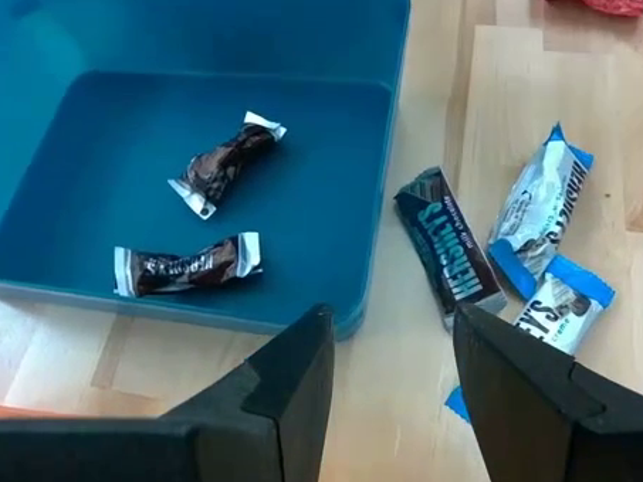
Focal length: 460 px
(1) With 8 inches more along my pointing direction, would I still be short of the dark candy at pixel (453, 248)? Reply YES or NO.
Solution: NO
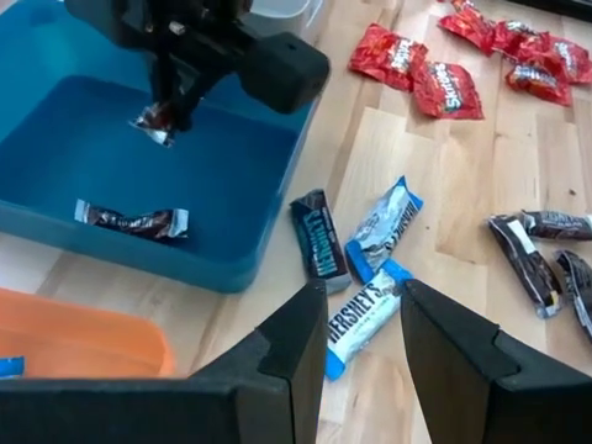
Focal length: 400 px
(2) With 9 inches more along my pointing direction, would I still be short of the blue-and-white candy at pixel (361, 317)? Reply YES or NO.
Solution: NO
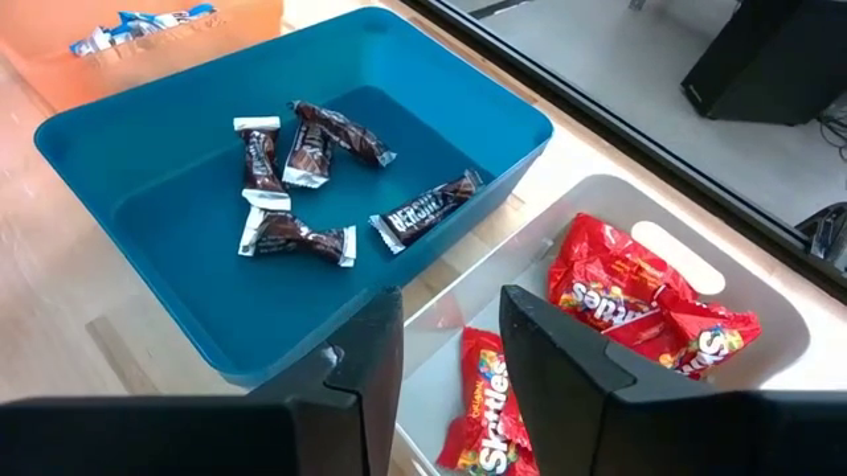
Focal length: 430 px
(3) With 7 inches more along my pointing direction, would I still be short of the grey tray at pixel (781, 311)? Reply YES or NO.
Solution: NO
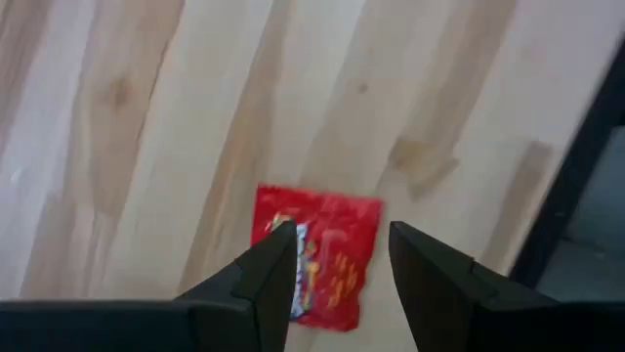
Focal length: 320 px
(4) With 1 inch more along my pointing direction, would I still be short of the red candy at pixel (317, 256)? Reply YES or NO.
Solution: YES
